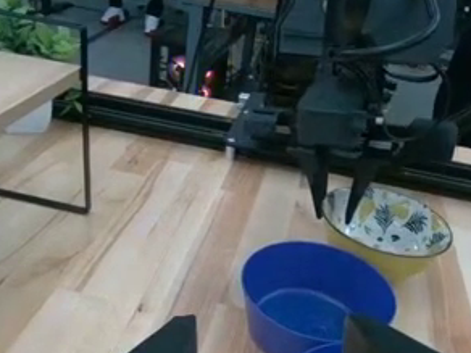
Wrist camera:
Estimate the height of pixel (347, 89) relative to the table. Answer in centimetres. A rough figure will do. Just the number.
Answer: 17
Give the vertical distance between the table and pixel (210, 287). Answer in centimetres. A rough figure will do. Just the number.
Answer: 0
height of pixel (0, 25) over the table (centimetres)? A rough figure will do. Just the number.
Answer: 15
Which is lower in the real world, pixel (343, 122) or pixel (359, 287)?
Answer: pixel (359, 287)
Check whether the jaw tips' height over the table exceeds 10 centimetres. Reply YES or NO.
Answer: YES
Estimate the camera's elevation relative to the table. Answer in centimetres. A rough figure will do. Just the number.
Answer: 30
